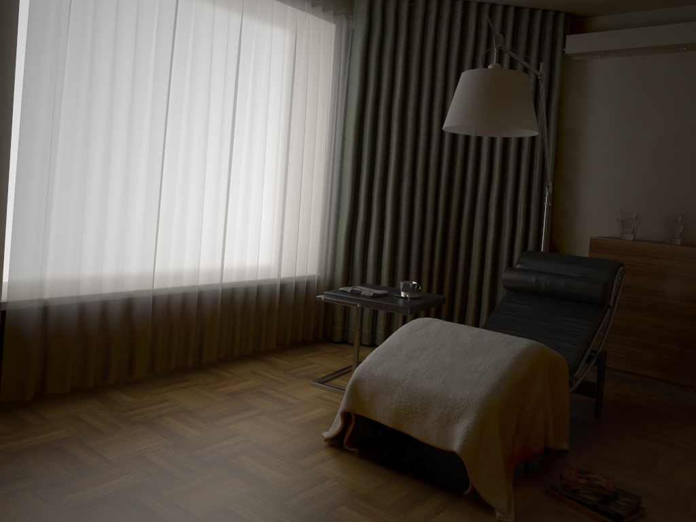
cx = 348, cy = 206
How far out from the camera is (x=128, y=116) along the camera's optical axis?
2957 mm

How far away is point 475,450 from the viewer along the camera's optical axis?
2073 millimetres

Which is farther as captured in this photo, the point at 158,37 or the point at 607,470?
the point at 158,37

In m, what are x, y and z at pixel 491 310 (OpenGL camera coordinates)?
(1.04, -0.76, -4.37)

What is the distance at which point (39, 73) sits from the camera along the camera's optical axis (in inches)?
104

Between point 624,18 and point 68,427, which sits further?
point 624,18

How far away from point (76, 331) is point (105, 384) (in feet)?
1.27

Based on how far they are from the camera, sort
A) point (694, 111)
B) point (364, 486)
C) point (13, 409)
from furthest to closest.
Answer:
point (694, 111) → point (13, 409) → point (364, 486)

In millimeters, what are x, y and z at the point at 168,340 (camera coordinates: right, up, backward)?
(-976, -723, -3258)

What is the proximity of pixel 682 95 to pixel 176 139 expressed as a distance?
3260 mm

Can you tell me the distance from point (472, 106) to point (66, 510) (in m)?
2.18

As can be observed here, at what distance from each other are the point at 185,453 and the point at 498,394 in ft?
4.05

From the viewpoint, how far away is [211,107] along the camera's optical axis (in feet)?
11.0

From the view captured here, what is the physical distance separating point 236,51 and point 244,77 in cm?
15

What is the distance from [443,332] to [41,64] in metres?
2.12

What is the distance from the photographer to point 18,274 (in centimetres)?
263

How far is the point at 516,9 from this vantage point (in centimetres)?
431

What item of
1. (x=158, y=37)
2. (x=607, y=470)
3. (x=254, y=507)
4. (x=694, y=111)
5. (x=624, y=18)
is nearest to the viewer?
(x=254, y=507)

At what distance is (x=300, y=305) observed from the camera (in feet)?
13.2

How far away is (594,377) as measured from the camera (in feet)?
12.7

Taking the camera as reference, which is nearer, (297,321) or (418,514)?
(418,514)

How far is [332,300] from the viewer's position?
10.6 ft

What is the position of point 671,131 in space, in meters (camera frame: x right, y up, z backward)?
(2.17, 0.51, -4.03)
